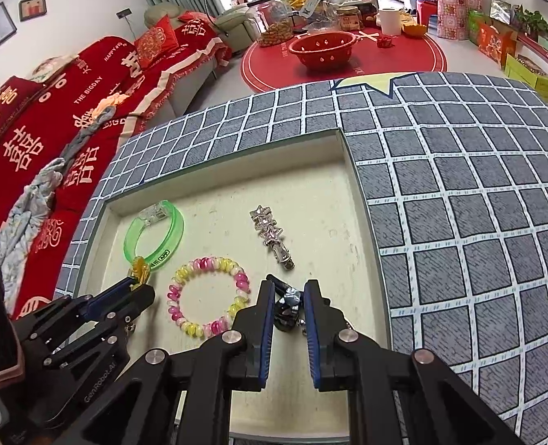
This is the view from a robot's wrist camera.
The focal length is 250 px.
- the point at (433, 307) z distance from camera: 128 mm
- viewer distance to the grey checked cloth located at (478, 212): 145 mm
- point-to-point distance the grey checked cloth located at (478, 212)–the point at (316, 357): 168 mm
